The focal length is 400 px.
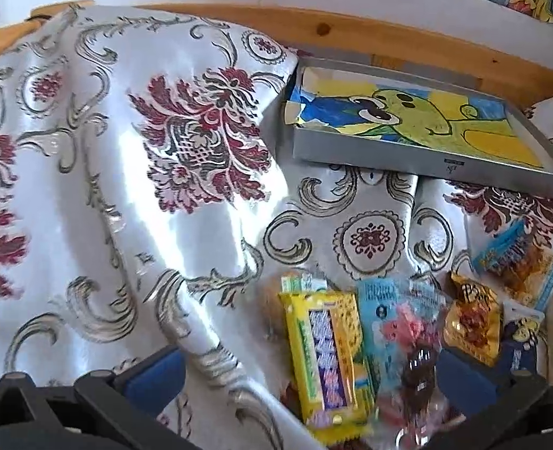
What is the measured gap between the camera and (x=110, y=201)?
0.269 meters

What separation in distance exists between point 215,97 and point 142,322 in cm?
25.0

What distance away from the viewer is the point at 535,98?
557mm

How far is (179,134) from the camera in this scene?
14.40 inches

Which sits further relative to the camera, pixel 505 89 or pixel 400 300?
pixel 505 89

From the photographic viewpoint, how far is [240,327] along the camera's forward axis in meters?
0.278

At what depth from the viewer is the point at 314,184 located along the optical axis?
409 millimetres

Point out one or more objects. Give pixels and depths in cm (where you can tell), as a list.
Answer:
- gold packet (473, 323): 29.1 cm
- cloth (95, 203): 28.7 cm
- clear blue-and-pink packet (401, 341)
- yellow bar (326, 360): 24.7 cm
- blue-orange packet (518, 257): 33.1 cm
- shallow grey tin tray (420, 161): 38.4 cm

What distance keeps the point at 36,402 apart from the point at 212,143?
12.78 inches

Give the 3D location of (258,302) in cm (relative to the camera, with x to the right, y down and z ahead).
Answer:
(-1.4, 5.8, 29.2)

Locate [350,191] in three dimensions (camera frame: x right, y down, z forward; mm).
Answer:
(77, -35, 405)

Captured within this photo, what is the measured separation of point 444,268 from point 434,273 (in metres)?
0.012

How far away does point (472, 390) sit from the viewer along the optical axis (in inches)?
3.80

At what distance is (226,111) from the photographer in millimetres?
394

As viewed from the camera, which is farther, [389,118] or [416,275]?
[389,118]

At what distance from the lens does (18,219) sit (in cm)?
26.2

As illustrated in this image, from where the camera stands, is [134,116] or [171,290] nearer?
[171,290]

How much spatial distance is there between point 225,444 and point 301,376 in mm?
66
